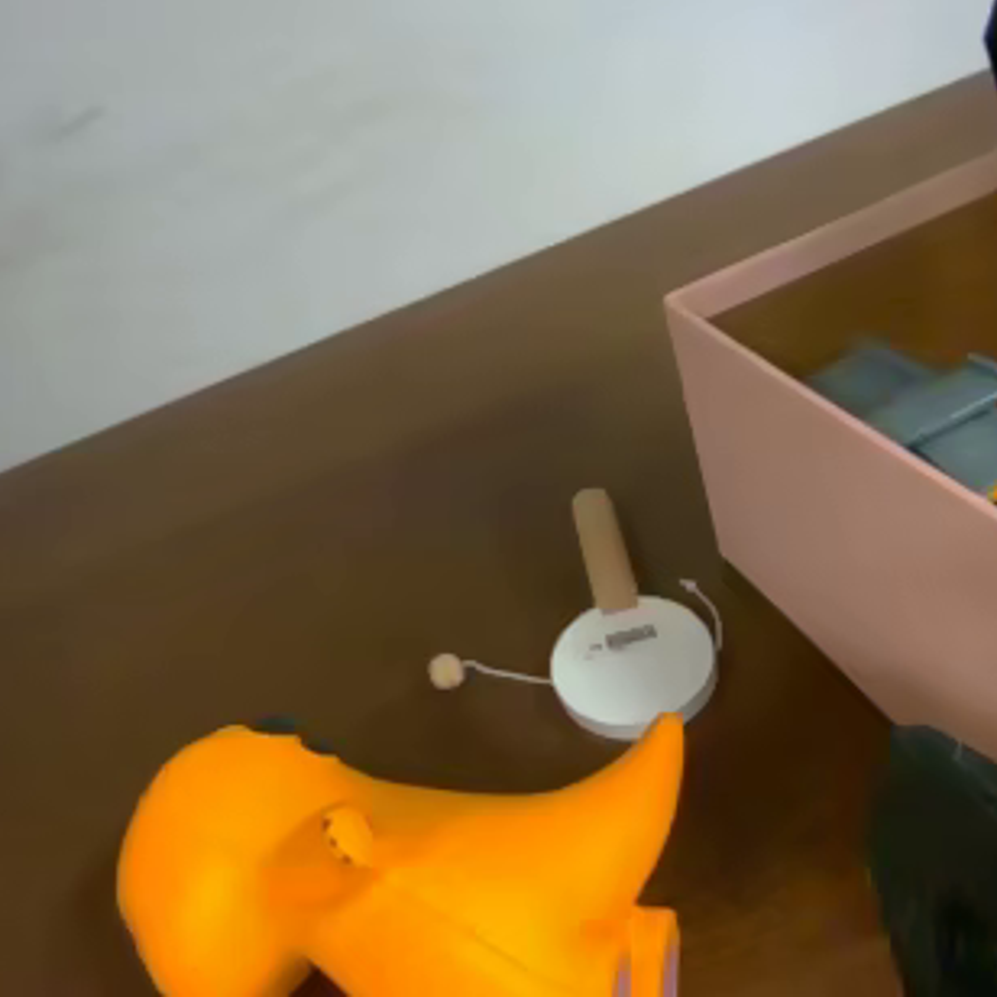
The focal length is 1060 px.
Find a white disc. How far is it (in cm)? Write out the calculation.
Location: (636, 655)
Opposite edges: (559, 693), (715, 638)
Span in the image = √((715 − 559)² + (693 − 638)²) = 165 px
Physical span ≈ 5.0 cm
Depth = focal length × physical span / span in the image = 1060 × 5.0 / 165 = 32.1 cm
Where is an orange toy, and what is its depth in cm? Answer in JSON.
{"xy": [302, 865], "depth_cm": 23.6}
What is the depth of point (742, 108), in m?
0.626
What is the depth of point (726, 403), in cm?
30.1
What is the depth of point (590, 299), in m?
0.564
